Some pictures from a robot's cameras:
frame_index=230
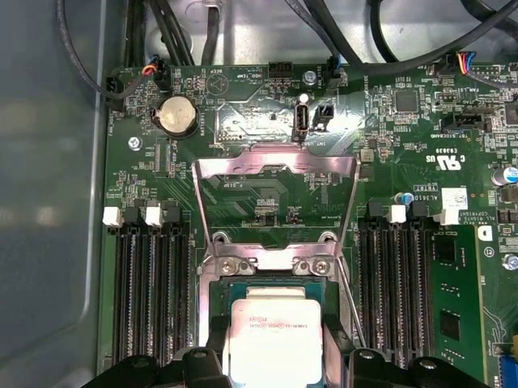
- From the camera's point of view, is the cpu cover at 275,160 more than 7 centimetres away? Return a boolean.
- true
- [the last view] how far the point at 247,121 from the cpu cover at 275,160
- 2.7 centimetres
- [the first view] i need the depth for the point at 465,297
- 13.6 centimetres
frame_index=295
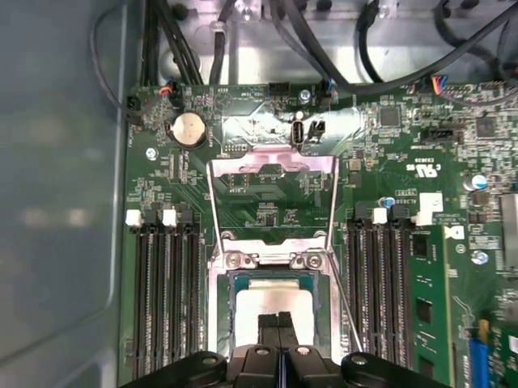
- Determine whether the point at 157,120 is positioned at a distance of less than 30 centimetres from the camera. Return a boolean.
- true
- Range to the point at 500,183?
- 19.1 centimetres
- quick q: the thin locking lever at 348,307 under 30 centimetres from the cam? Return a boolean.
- true
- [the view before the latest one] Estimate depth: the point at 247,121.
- 17.3 centimetres
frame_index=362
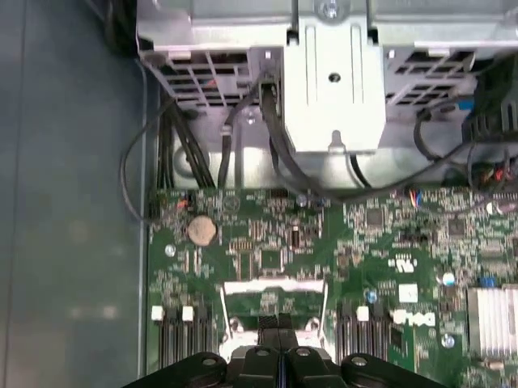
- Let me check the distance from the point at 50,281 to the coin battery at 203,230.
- 10.7 centimetres
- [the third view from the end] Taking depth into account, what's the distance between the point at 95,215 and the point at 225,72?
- 10.4 centimetres
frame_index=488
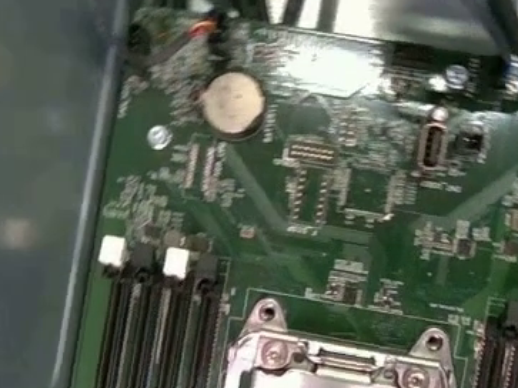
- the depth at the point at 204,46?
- 19.8 centimetres
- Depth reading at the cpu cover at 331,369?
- 17.7 centimetres
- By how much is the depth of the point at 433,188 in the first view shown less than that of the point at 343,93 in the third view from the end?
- 3.2 centimetres
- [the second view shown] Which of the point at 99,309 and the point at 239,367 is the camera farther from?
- the point at 99,309
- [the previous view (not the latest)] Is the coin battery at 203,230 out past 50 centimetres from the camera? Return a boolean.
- false
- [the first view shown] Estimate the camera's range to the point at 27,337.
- 12.0 centimetres
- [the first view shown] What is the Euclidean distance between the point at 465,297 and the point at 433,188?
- 5.7 centimetres
